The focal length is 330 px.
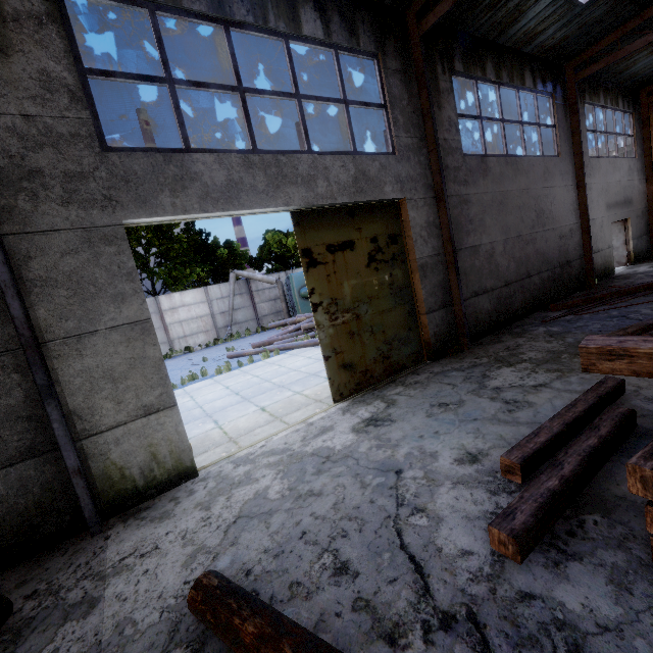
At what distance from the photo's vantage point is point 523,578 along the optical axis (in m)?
2.50

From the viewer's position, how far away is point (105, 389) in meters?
4.40

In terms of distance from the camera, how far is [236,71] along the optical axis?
5.36 m

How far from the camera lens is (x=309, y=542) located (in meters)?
3.30

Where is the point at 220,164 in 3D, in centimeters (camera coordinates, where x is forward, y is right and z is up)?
(518, -168, 257)

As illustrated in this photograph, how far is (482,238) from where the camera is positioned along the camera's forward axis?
29.2ft

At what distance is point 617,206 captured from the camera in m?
14.2

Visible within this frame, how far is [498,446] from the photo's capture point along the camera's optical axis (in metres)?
4.16

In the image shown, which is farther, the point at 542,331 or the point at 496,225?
the point at 496,225

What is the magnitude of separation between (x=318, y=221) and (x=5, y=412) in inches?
213

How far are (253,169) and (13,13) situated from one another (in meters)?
3.16

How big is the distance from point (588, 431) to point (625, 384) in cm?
205

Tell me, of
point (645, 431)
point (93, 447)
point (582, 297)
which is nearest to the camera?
point (645, 431)

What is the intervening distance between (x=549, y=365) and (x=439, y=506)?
4.35m

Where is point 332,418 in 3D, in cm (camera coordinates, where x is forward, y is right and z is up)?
(603, 10, -171)

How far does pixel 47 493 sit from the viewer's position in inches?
161

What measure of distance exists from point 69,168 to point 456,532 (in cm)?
608

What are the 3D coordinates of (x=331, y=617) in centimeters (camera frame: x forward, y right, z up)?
(252, 4, -225)

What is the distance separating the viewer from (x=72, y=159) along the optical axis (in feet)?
13.8

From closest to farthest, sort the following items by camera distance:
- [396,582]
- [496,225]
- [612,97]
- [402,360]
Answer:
1. [396,582]
2. [402,360]
3. [496,225]
4. [612,97]

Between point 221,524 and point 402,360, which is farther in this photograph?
point 402,360

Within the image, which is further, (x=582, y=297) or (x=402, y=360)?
(x=582, y=297)

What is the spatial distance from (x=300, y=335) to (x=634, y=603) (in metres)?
14.4
